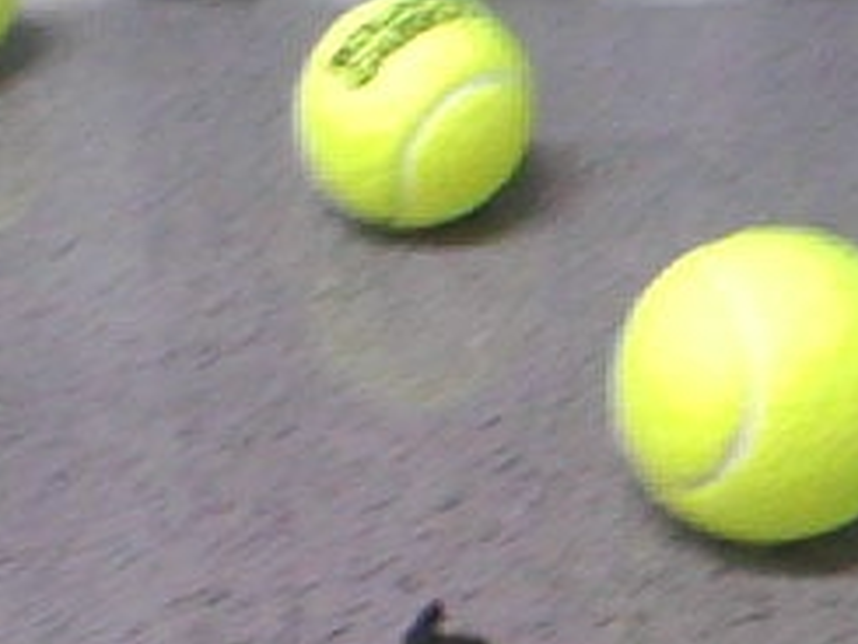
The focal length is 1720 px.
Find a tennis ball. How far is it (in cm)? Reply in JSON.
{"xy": [414, 92], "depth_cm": 47.0}
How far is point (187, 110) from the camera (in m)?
0.582
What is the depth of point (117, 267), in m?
0.495
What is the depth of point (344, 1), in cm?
67.7
